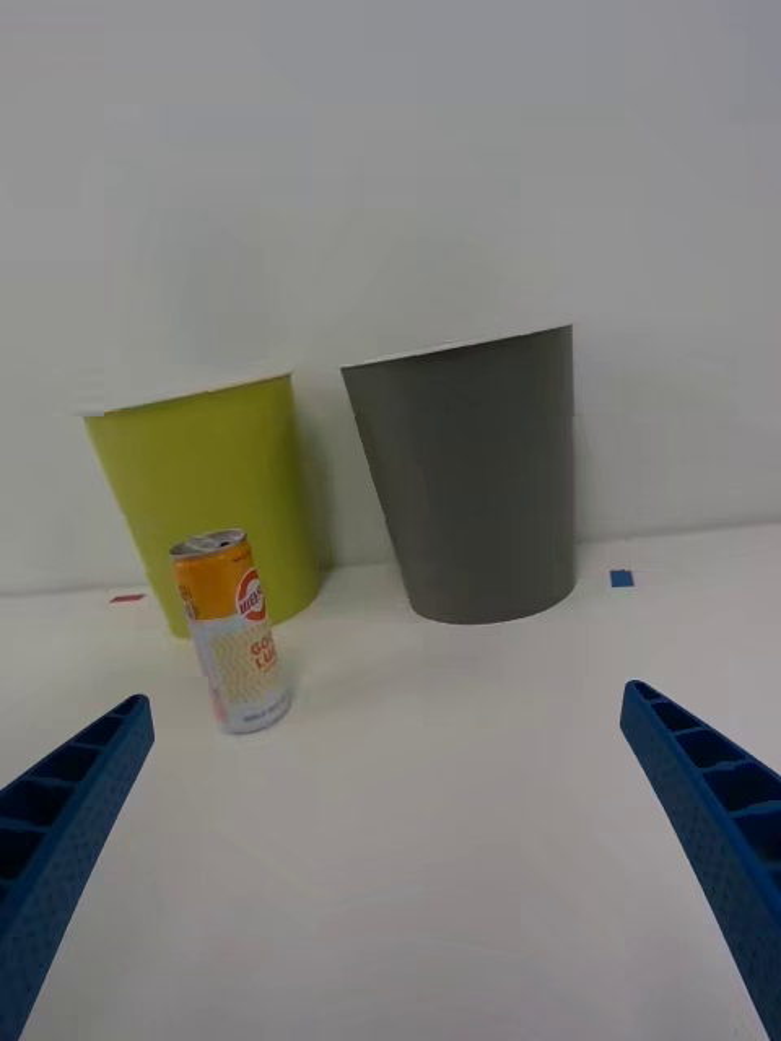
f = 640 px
- point-to-point distance the light green bin at column 204, row 479–the can at column 236, row 638: 18.5 centimetres.
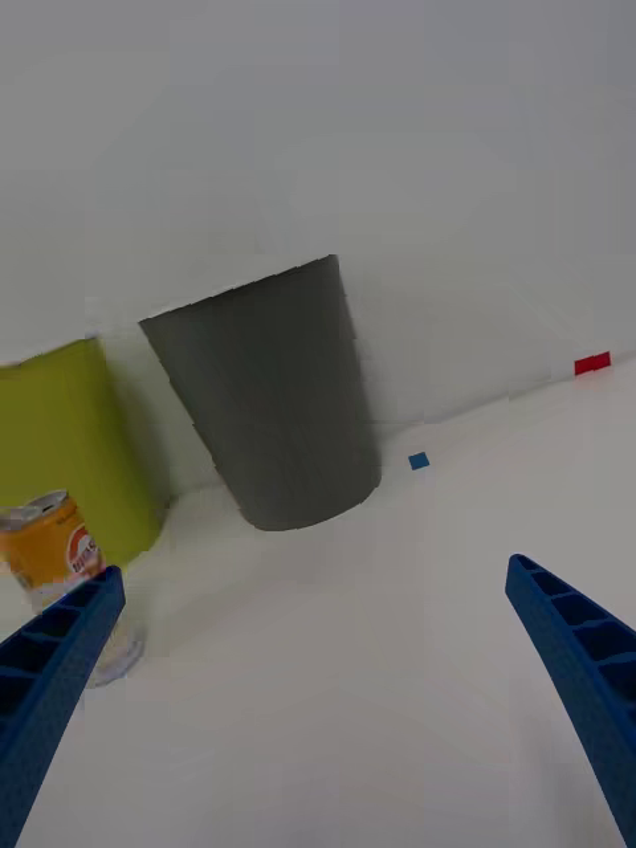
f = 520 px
- point-to-point distance the light green bin at column 60, row 443–the gray bin at column 273, row 399: 21.0 centimetres.
